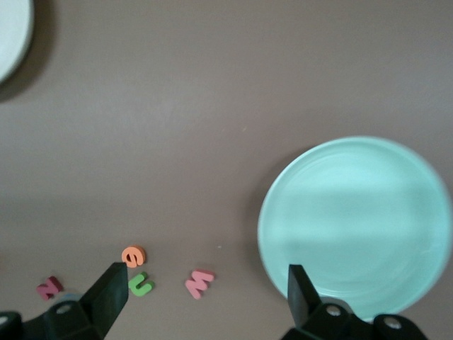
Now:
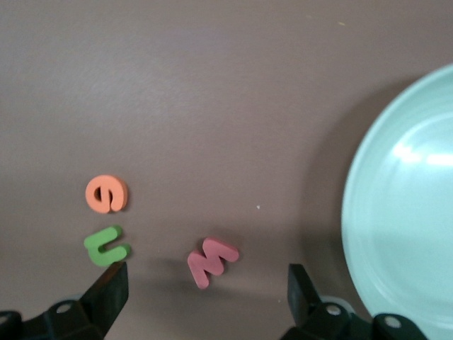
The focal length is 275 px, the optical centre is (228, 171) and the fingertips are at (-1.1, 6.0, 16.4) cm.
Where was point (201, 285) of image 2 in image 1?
[196, 297]
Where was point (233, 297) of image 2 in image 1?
[216, 301]
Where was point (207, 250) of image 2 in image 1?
[195, 277]
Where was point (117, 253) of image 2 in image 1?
[146, 287]
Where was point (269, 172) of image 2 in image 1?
[221, 225]
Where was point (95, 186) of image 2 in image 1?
[126, 254]
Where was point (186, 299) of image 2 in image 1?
[188, 307]
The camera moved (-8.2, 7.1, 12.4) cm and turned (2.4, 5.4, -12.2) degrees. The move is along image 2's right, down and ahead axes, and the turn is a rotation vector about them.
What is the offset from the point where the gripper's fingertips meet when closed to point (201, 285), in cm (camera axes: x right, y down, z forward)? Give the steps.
In image 1: (196, 297)
Lens distortion: small
Without the rotation = (196, 297) rotated by (-2.4, -5.4, 12.2) degrees = (140, 301)
Disparity in x = 140 - 201 = -61 px
Pixels from centre = 140 - 228 = -88 px
Depth = (focal length * move right - pixels from centre * move ahead) / disparity = (275 * (-8.2) - (-88) * 12.4) / (-61) = (-2255 - (-1091.2)) / (-61) = -1163.8 / (-61) = 19.1 cm
Right of the camera = (x - centre x) * depth / focal length = (201 - 228) * 19.1 / 275 = -1.9 cm
Down from the camera = (y - centre y) * depth / focal length = (285 - 171) * 19.1 / 275 = 7.9 cm
From the fingertips = (right, down, depth) - fingertips = (-1.9, 7.9, 19.1) - (-1.1, 6.0, 16.4) = (-0.8, 1.9, 2.7) cm
Between the fingers? no
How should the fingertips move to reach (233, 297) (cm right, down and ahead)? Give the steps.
In image 1: (216, 301)
Lens distortion: small
Without the rotation = (216, 301) rotated by (-2.4, -5.4, 12.2) degrees = (160, 309)
Disparity in x = 160 - 233 = -73 px
Pixels from centre = 160 - 228 = -68 px
Depth = (focal length * move right - pixels from centre * move ahead) / disparity = (275 * (-8.2) - (-68) * 12.4) / (-73) = (-2255 - (-843.2)) / (-73) = -1411.8 / (-73) = 19.3 cm
Right of the camera ~ 0.4 cm
Down from the camera ~ 9.0 cm
From the fingertips = (right, down, depth) - fingertips = (0.4, 9.0, 19.3) - (-1.1, 6.0, 16.4) = (1.5, 3.0, 2.9) cm
Between the fingers? no
